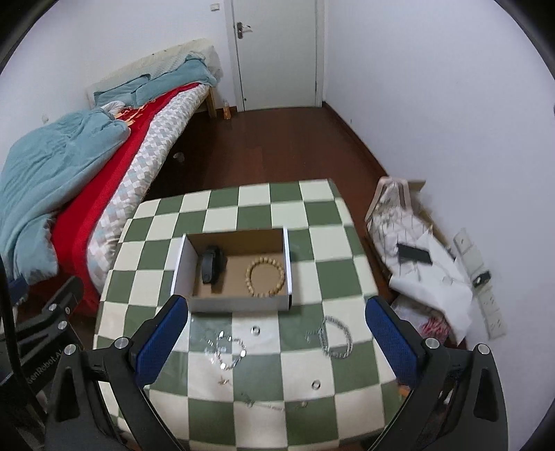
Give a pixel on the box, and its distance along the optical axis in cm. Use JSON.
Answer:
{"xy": [239, 303], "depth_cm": 30.7}

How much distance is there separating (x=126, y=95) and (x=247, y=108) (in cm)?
133.5

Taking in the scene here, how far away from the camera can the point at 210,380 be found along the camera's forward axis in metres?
0.27

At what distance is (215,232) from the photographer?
14.16 inches

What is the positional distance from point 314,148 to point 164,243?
135.3cm

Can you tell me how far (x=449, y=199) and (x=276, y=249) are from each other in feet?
2.57

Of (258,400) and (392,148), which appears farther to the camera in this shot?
(392,148)

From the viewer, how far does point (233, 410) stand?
0.785ft

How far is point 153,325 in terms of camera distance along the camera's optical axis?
75 mm

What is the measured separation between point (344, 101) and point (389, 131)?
77.6 centimetres

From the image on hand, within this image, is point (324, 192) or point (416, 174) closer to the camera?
point (324, 192)

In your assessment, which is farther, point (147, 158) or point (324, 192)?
point (147, 158)

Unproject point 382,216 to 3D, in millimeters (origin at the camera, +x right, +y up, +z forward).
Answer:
(415, 74, 759)

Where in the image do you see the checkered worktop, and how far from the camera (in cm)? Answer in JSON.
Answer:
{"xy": [312, 215], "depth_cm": 46.8}

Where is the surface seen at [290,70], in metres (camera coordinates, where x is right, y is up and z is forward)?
(0.147, 1.696, 1.715)

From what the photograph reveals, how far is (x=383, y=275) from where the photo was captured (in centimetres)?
84.4

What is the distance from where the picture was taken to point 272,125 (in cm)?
176.7

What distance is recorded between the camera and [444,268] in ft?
1.96

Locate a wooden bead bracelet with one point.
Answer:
(265, 277)

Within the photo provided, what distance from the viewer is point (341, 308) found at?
33.8 cm
